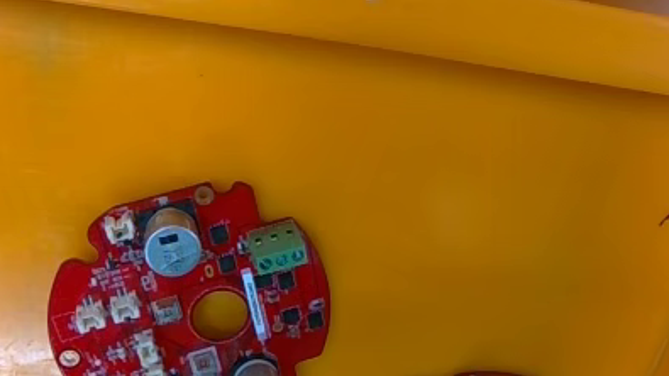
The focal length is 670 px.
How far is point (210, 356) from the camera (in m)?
0.225
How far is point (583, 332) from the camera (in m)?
0.238
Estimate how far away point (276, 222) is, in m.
0.213
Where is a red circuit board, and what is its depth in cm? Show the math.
Location: (295, 319)
Endpoints: (52, 350), (323, 274)
Size in the image = sqrt((323 - 52)^2 + (350 - 274)^2) = 281 px
True size: about 9.1 cm
Depth = focal length * true size / size in the image = 670 * 9.1 / 281 = 21.7 cm
